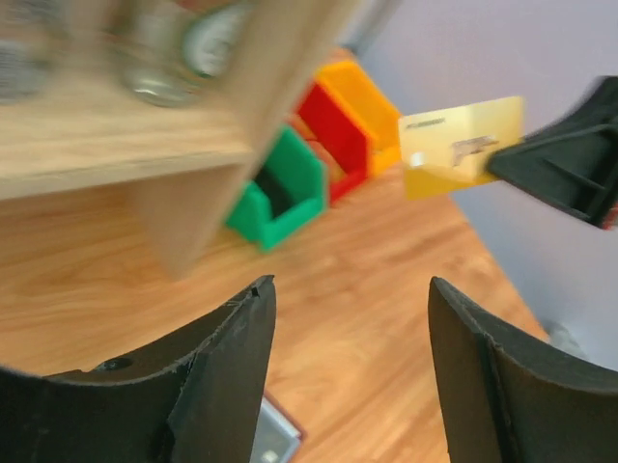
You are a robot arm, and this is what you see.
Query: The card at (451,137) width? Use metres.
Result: 0.051 m, roughly.
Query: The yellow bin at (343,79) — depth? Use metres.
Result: The camera is 0.703 m from the yellow bin at (343,79).
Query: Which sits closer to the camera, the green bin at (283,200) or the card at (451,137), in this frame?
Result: Looks like the card.
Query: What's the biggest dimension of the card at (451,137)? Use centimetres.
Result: Roughly 7.9 cm at its longest.
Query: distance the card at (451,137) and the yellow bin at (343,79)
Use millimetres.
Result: It's about 494 mm.
